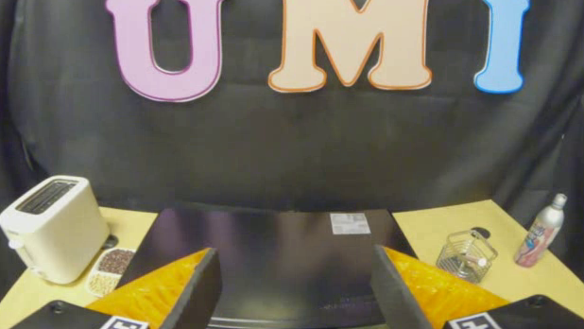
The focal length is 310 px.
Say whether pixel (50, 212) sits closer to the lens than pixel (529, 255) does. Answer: Yes.
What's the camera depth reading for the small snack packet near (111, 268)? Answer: Around 49.4 centimetres.
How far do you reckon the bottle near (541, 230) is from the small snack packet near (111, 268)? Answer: Around 83.3 centimetres.
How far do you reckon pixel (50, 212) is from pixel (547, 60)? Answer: Around 116.6 centimetres.
